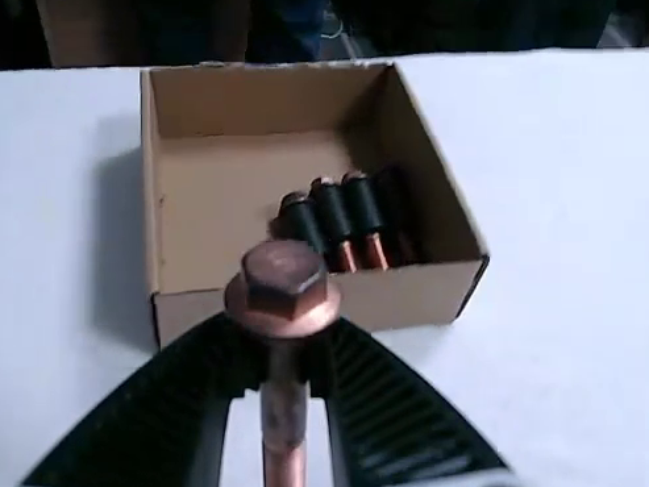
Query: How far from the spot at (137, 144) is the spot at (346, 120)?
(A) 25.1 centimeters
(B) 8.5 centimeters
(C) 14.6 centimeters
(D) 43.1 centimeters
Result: C
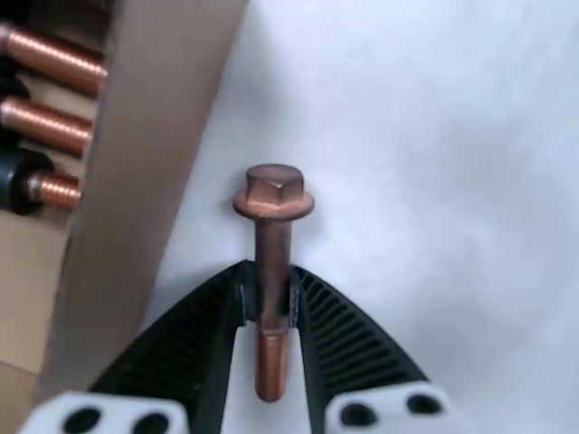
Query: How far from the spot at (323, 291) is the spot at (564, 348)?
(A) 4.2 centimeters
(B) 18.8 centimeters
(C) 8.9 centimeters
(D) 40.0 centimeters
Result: C
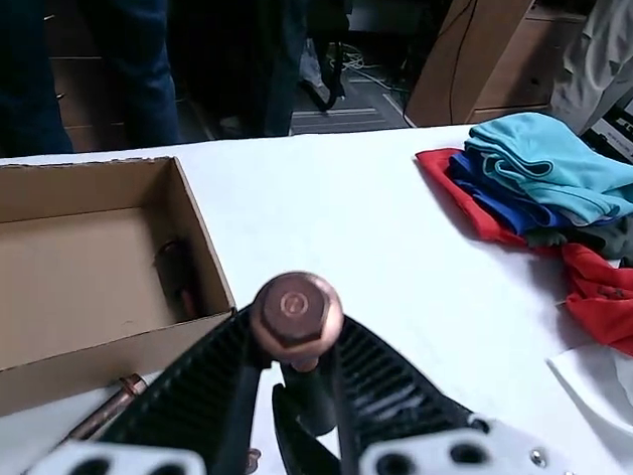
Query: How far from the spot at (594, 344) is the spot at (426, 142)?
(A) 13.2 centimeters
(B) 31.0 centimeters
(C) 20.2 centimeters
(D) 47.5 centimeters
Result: B
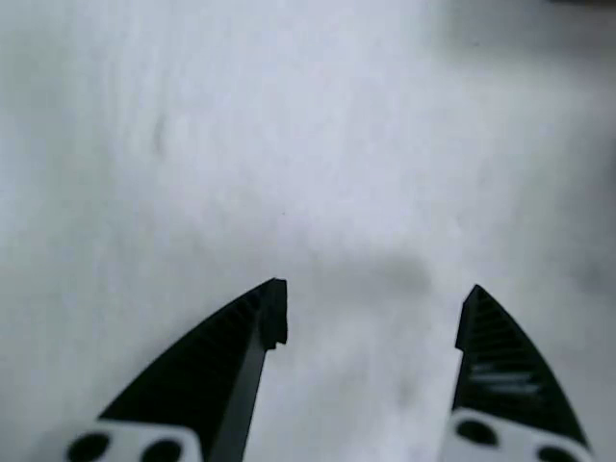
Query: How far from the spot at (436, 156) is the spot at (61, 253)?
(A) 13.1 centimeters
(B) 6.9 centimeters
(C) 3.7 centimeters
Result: A
